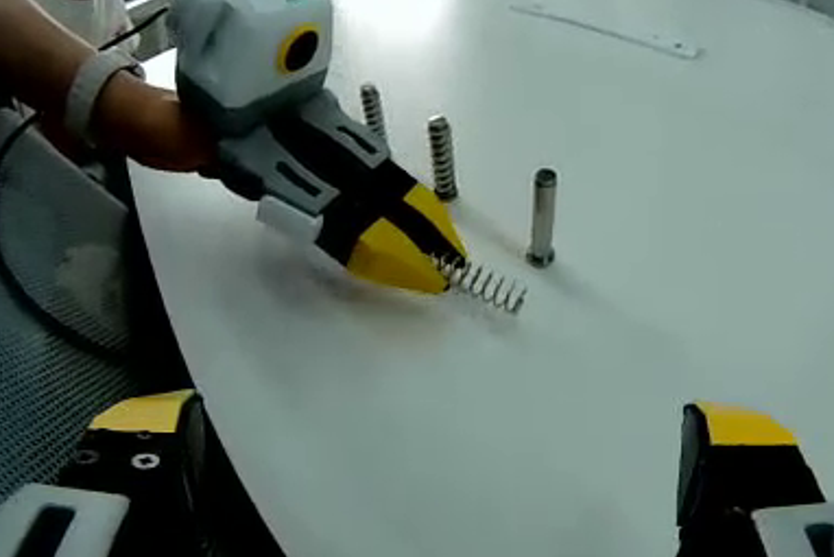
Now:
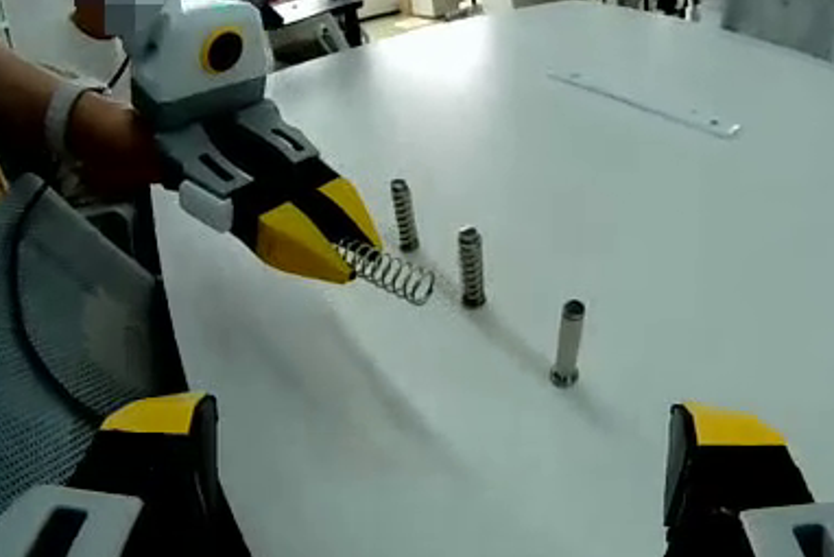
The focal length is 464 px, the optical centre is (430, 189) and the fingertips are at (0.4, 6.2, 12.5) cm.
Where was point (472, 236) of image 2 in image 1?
[442, 124]
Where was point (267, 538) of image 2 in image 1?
[264, 471]
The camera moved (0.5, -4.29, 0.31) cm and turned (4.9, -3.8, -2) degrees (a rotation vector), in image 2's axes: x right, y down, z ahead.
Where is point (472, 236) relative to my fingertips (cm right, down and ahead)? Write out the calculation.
Same point in image 1: (442, 124)
Lens distortion: small
Corrected for the turn = (442, 124) rotated by (-4.9, 3.8, 2) degrees = (474, 165)
Disparity in y = 165 − 236 = -71 px
Pixels from centre = 165 − 189 = -24 px
Depth = (focal length × move down − pixels from centre × move ahead) ÷ disparity = (464 × (-4.29) − (-24) × 0.31) ÷ (-71) = (-1990.56 − (-7.44)) ÷ (-71) = -1983.12 ÷ (-71) = 27.9 cm
Right of the camera = (x − centre x) × depth ÷ focal length = (472 − 430) × 27.9 ÷ 464 = 2.5 cm
Down from the camera = (y − centre y) × depth ÷ focal length = (236 − 189) × 27.9 ÷ 464 = 2.8 cm
From the fingertips = (right, down, depth) − fingertips = (2.5, 2.8, 27.9) − (0.4, 6.2, 12.5) = (2.1, -3.4, 15.4) cm
Would the fingertips close on that exact spot? no
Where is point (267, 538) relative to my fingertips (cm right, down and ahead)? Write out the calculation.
Same point in image 1: (264, 471)
Lens distortion: too large to triangulate
Estimated depth ≈ 17.3 cm
Right of the camera ≈ -8.2 cm
Down from the camera ≈ 17.5 cm
From the fingertips = (right, down, depth) − fingertips = (-8.2, 17.5, 17.3) − (0.4, 6.2, 12.5) = (-8.6, 11.3, 4.8) cm
Would the fingertips close on that exact spot? no
